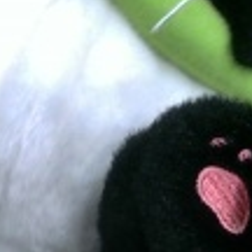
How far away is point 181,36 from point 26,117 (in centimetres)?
4.9

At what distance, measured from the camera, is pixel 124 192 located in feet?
0.314

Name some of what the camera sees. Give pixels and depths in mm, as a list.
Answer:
- green bamboo stalk [166, 22]: 134 mm

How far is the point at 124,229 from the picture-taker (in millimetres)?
95

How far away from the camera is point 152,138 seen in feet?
0.315

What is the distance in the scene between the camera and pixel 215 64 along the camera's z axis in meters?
0.135

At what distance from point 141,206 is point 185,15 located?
6.2cm

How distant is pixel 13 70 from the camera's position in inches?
4.43

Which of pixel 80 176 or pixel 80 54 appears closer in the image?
pixel 80 176

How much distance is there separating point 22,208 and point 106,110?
0.030 m

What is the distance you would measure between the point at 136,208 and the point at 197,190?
0.038 feet

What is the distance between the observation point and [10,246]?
107 mm

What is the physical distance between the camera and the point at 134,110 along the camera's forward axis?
12.6 cm

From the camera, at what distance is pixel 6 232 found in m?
0.106

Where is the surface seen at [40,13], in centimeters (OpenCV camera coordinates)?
(-2.3, -3.0, 13.4)

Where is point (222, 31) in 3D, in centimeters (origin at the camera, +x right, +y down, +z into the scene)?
(2.5, -2.5, 13.5)
